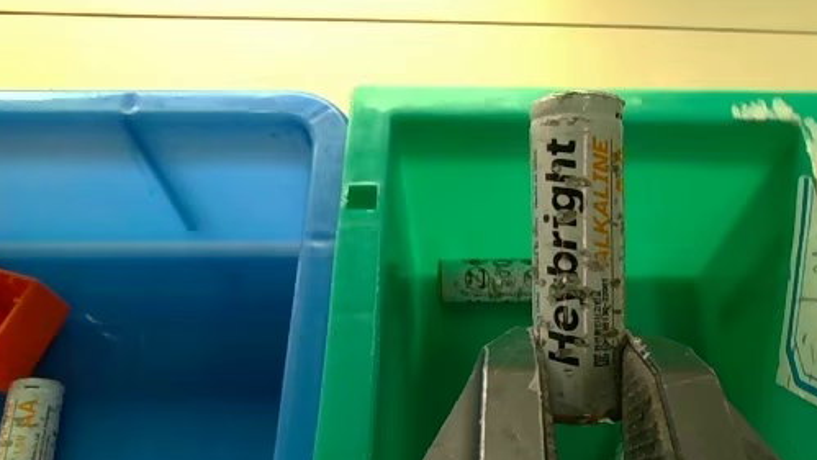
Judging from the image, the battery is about 48 millimeters long.
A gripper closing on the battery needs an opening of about 13 millimeters.
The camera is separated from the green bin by 193 millimeters.
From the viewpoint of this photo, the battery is 94 millimeters away.
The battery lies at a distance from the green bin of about 118 millimeters.
